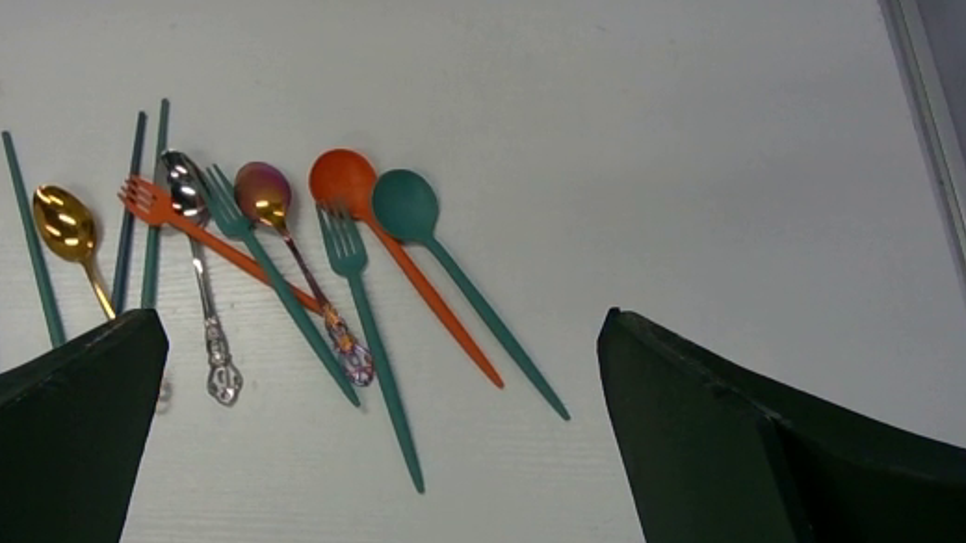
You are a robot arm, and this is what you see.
Would packing the orange fork @ (x=190, y=224) away shrink the tally of items left of the gripper in the camera's view?
yes

A guess about which side of the gold spoon @ (x=67, y=224) the teal spoon @ (x=411, y=205) is on turned out correct. Which side was guessed, left or right?
right

To slide the orange fork @ (x=190, y=224) to the horizontal centre of the photo, which way should it move, right or left?
right

If the photo were rotated 180 degrees, would the orange spoon @ (x=346, y=177) be to the left or right of the gold spoon @ (x=67, y=224)?
left

